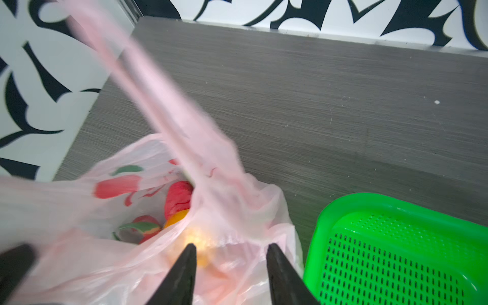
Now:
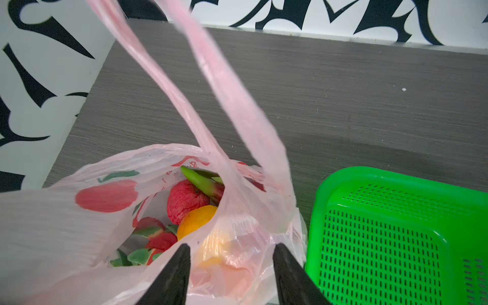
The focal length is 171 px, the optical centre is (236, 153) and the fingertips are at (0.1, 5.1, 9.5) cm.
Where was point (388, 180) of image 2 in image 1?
[405, 212]
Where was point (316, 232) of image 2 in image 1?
[316, 256]
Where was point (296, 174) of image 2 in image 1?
[302, 190]
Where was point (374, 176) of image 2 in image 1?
[389, 206]
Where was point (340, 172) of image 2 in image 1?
[349, 197]
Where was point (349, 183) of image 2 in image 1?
[359, 210]
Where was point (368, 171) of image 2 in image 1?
[382, 200]
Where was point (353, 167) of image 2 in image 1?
[365, 193]
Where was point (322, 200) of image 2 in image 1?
[327, 223]
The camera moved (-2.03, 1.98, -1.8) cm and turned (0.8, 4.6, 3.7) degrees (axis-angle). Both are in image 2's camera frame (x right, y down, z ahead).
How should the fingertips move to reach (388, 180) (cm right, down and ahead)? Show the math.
In image 1: (405, 212)
Lens distortion: small
Without the rotation = (405, 212) rotated by (-0.8, -4.6, -3.7) degrees = (384, 200)
Disparity in y = 200 - 180 = 20 px
Pixels from centre = 200 - 153 = 47 px
Depth = (focal length * move down - pixels from centre * move ahead) / disparity = (171 * 1.98 - 47 * (-1.8)) / 20 = (338.58 - (-84.6)) / 20 = 423.18 / 20 = 21.2 cm
Right of the camera: about 18.9 cm
Down from the camera: about 3.1 cm
From the fingertips = (right, down, depth) - fingertips = (18.9, 3.1, 21.2) - (0.1, 5.1, 9.5) = (18.8, -2.0, 11.7) cm
Is that point where the fingertips would close? no
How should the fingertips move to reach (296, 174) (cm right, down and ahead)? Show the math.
In image 1: (302, 190)
Lens distortion: small, but non-square pixels can throw off triangulation
Estimated depth: about 32.1 cm
Right of the camera: about 11.3 cm
Down from the camera: about 3.7 cm
From the fingertips = (right, down, depth) - fingertips = (11.3, 3.7, 32.1) - (0.1, 5.1, 9.5) = (11.2, -1.4, 22.6) cm
Is that point where the fingertips would close? no
